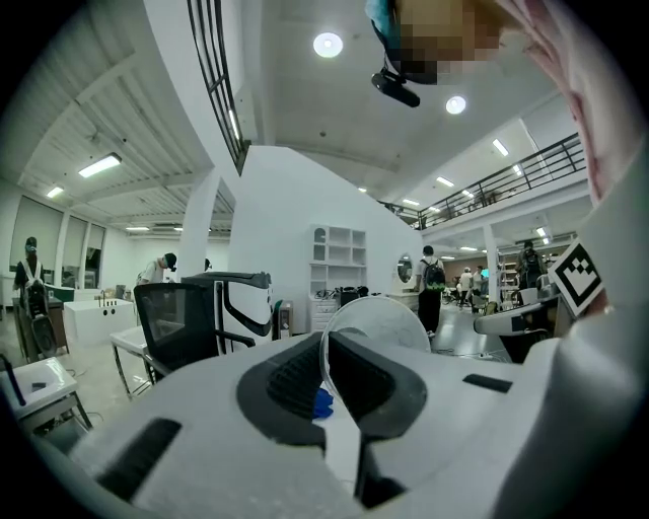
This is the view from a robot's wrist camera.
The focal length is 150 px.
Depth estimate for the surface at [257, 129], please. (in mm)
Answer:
3185
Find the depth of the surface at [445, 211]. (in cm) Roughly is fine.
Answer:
454
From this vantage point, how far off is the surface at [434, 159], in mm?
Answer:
4586
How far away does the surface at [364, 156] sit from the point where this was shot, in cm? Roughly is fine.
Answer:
544
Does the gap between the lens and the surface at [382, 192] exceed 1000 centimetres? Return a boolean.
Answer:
false
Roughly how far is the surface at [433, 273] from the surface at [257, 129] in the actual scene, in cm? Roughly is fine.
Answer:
523
